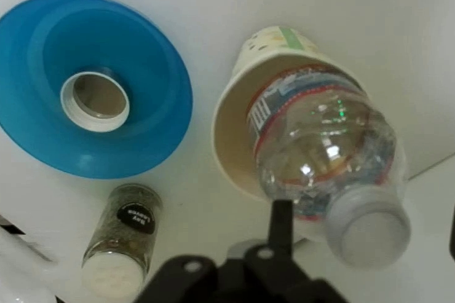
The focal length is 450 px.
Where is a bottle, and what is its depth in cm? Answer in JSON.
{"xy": [317, 132], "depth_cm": 17.9}
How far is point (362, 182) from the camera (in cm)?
16.6
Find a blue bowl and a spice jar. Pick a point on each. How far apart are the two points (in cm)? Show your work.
Blue bowl: at (157, 123), depth ≈ 32.2 cm
Spice jar: at (123, 233), depth ≈ 31.0 cm
Difference across the image ≈ 8.0 cm
Depth difference = 32.2 - 31.0 = 1.2 cm
Straight-line distance = √(difference across the image² + depth difference²) = √(8.0² + 1.2²) = 8.1 cm
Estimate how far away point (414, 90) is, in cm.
34.6
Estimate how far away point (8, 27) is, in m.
0.257
